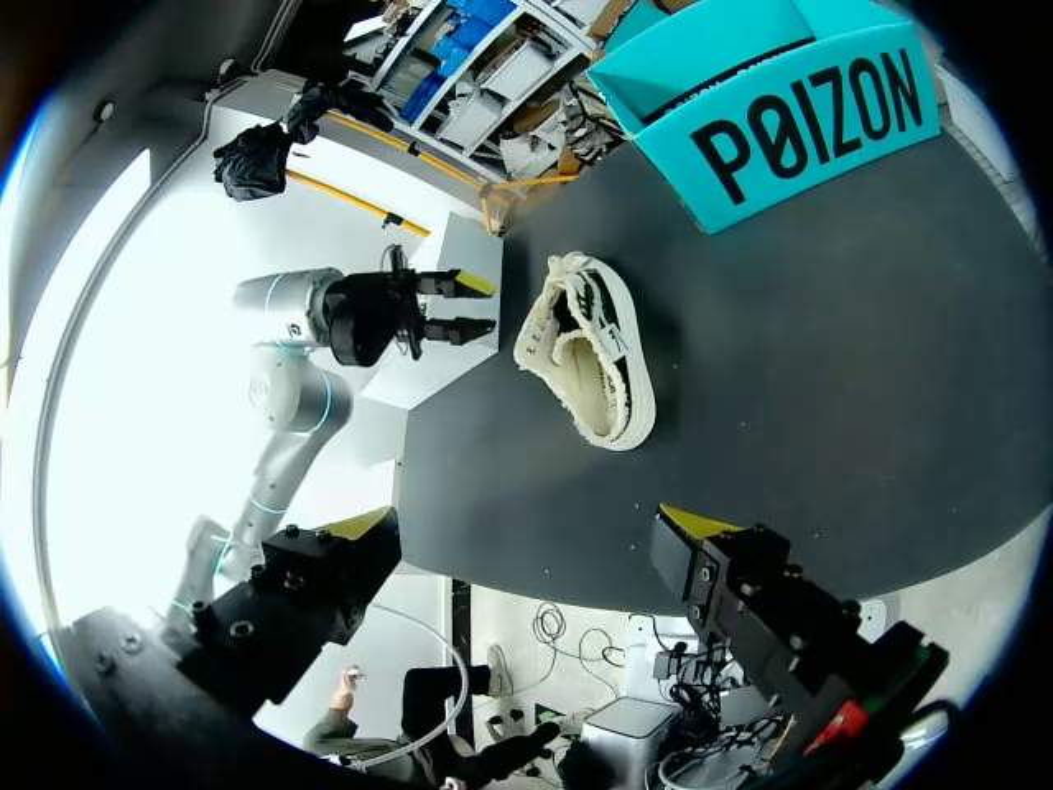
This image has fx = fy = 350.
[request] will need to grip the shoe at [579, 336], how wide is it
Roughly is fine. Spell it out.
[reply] Five inches.
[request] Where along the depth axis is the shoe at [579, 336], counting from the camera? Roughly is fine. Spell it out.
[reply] Thirteen inches.
